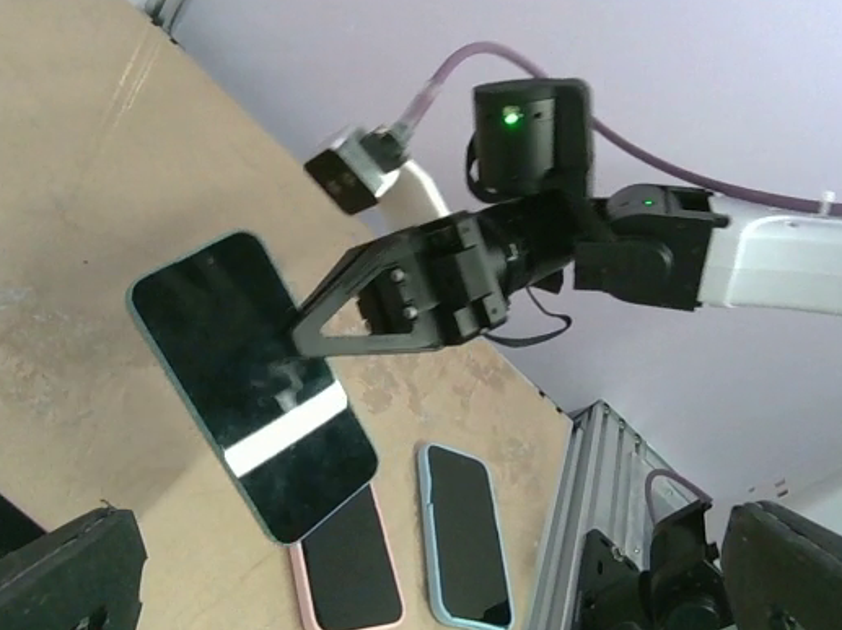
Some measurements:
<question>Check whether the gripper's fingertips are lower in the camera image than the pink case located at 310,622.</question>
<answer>No.</answer>
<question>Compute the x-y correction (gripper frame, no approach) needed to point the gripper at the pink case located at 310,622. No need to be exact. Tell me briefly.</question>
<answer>You'd move 7 cm to the left and 26 cm down.</answer>
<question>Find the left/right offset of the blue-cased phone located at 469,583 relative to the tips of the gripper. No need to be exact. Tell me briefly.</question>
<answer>Looks like 3 cm to the right.</answer>
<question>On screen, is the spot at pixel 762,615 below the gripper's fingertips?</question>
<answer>Yes.</answer>
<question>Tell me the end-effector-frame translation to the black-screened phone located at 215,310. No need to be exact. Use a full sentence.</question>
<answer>Go 10 cm to the left, 5 cm down and 20 cm forward.</answer>
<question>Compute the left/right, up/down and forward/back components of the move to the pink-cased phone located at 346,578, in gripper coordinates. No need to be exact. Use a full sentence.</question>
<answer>Move 5 cm to the left, 26 cm down and 23 cm forward.</answer>
